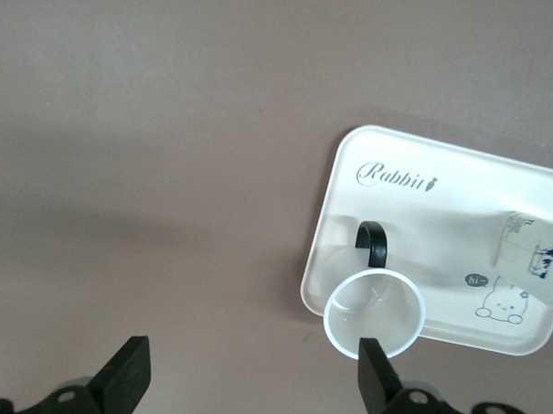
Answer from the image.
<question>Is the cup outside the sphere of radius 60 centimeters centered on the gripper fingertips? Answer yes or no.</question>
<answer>no</answer>
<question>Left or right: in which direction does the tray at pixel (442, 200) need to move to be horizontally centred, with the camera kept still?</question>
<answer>left</answer>
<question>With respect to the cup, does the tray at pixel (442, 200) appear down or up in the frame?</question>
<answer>up</answer>
